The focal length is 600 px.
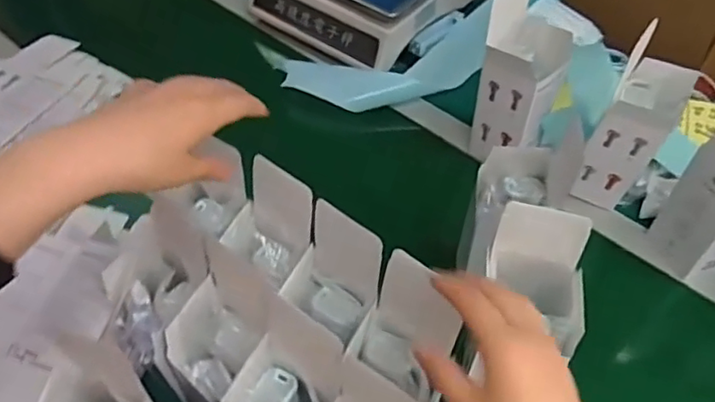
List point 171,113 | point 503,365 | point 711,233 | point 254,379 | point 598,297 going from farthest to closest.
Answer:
point 598,297, point 711,233, point 254,379, point 171,113, point 503,365

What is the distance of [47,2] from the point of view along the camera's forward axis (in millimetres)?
1489

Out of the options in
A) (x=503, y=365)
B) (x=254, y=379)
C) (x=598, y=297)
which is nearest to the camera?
(x=503, y=365)

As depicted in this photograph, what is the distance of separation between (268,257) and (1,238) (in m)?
0.262

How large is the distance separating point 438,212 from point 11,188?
2.385ft

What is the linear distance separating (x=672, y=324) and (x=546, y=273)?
38.4 cm

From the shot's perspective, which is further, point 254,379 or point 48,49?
point 48,49

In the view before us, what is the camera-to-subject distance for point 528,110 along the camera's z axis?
28.48 inches

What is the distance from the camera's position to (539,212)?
49.1 cm

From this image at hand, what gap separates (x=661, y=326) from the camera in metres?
0.828

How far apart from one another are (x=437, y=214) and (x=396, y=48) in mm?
267

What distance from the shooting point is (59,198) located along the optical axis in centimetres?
30.4

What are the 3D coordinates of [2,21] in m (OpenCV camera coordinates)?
(-0.865, -0.437, 1.424)

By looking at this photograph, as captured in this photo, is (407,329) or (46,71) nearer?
(407,329)

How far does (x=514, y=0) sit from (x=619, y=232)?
0.322 metres

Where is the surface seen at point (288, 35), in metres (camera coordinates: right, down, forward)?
(-0.113, -0.272, 0.973)

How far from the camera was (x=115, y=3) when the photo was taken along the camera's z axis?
5.268 ft

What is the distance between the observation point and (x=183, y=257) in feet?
1.679

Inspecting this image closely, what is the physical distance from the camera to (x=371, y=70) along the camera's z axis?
92.7 centimetres

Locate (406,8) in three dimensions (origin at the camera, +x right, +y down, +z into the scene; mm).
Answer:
(72, -285, 877)

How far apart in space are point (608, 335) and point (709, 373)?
132 mm

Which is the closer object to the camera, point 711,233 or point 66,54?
point 711,233

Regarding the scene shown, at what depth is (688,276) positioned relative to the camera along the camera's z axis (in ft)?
2.362
